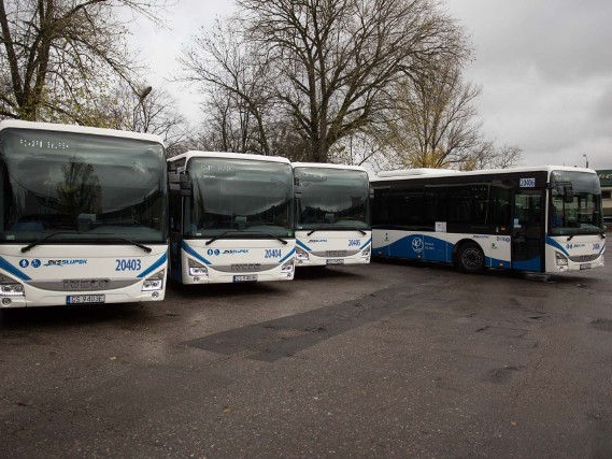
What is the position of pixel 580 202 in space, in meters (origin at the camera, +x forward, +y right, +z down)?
(13.35, 7.24, -0.71)

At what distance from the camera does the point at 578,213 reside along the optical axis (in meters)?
13.3

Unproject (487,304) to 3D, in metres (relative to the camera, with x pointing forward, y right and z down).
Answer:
(9.90, 3.56, 1.47)

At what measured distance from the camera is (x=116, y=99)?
53.9 ft

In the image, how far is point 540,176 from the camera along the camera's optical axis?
1325cm

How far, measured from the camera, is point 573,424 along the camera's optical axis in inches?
163

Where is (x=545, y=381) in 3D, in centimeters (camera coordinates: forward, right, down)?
(525, 249, 157)

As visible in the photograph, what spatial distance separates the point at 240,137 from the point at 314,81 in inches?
469

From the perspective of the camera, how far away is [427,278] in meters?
13.9

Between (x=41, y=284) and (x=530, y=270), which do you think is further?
(x=530, y=270)

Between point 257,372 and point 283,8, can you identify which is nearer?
point 257,372

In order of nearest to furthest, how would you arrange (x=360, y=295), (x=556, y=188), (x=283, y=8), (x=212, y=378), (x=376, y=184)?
(x=212, y=378) < (x=360, y=295) < (x=556, y=188) < (x=376, y=184) < (x=283, y=8)

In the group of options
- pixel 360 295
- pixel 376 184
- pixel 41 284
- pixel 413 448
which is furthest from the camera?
pixel 376 184

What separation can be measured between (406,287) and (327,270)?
4.22 meters

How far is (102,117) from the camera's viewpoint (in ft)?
53.1

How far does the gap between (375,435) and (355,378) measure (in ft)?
4.44

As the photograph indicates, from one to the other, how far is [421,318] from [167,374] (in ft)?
15.1

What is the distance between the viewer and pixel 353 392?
4.81 m

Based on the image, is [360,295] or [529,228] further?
[529,228]

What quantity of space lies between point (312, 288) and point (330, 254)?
1545 mm

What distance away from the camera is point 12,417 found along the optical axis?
4124 millimetres

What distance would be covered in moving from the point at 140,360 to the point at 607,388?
4963mm

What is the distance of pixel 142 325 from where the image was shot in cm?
770
